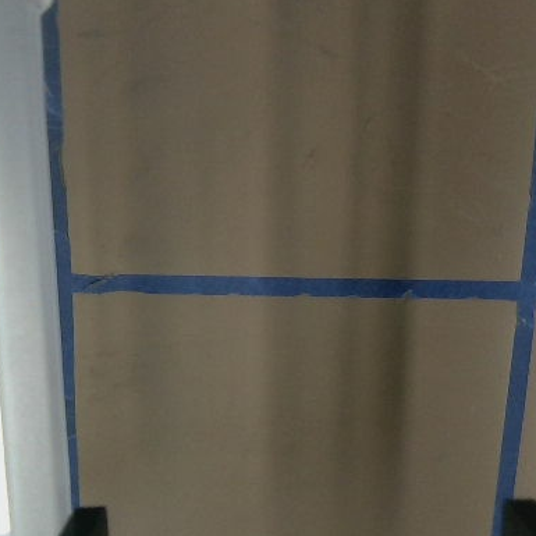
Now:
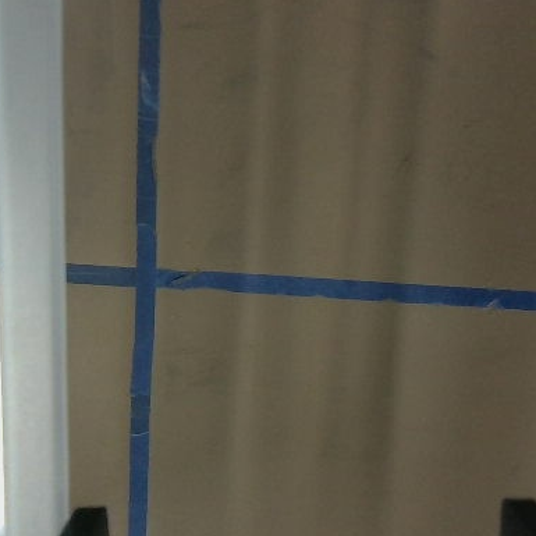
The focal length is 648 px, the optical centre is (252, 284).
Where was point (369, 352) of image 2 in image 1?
[288, 348]
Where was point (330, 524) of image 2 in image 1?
[262, 518]
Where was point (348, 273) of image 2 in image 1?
[262, 270]
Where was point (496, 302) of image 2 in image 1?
[410, 292]
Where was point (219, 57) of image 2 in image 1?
[118, 63]
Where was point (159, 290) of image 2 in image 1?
[76, 295]
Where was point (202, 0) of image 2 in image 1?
[98, 7]
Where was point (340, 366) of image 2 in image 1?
[261, 363]
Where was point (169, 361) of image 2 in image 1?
[91, 365]
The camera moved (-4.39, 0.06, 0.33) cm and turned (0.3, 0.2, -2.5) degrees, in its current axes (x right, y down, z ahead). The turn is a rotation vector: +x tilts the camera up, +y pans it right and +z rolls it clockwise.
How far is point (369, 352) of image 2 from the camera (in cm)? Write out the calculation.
In image 1: (288, 348)
Lens distortion: small
Without the rotation = (288, 348) rotated by (-0.3, -0.2, 2.5) degrees = (283, 353)
Shift in x = 283 - 369 = -86 px
Pixels from centre = 283 - 252 = 31 px
Depth = (focal length * move right - pixels from centre * move ahead) / shift = (648 * (-4.39) - 31 * 0.33) / (-86) = (-2844.72 - 10.23) / (-86) = -2854.95 / (-86) = 33.2 cm
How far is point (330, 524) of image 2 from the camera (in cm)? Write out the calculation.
In image 1: (262, 518)
Lens distortion: small
Without the rotation = (262, 518) rotated by (-0.3, -0.2, 2.5) degrees = (249, 522)
Shift in x = 249 - 330 = -81 px
Pixels from centre = 249 - 252 = -3 px
Depth = (focal length * move right - pixels from centre * move ahead) / shift = (648 * (-4.39) - (-3) * 0.33) / (-81) = (-2844.72 - (-0.99)) / (-81) = -2843.73 / (-81) = 35.1 cm
